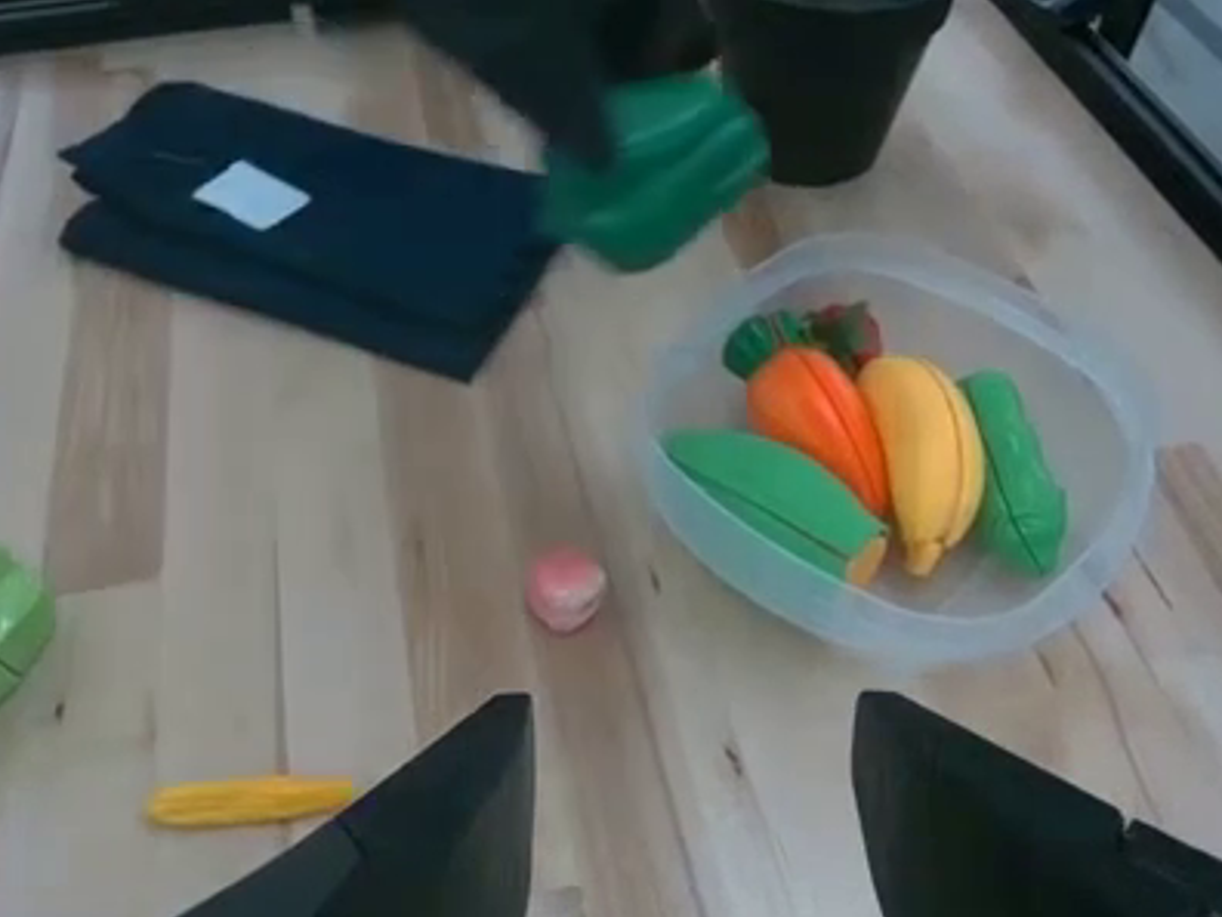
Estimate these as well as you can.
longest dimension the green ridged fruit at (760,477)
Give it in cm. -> 7.9 cm
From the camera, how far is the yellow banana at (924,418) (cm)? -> 36.7 cm
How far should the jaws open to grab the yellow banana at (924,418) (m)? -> 0.033 m
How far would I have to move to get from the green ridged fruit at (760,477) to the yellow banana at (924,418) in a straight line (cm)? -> 7.2 cm
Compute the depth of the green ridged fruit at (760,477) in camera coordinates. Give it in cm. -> 34.3 cm
